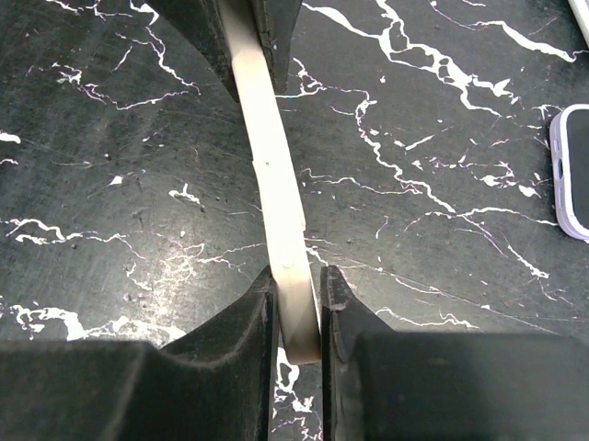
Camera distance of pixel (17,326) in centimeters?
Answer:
19.4 cm.
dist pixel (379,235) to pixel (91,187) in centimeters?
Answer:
14.8 cm.
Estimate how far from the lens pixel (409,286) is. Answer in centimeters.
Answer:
20.2 cm.
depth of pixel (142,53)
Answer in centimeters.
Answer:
22.1 cm.
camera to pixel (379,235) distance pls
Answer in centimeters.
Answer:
20.7 cm.
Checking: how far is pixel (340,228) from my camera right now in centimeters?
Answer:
20.7 cm.
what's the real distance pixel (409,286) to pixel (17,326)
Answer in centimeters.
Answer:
19.0 cm.
